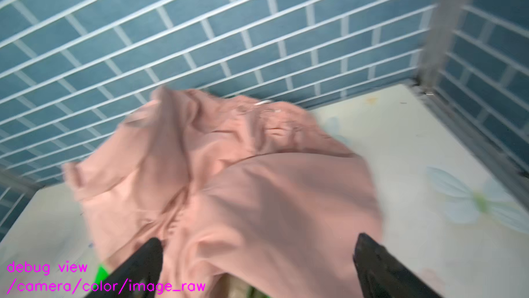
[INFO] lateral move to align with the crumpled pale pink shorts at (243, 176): 10 mm to the left.
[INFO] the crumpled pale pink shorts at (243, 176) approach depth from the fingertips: 136 mm.
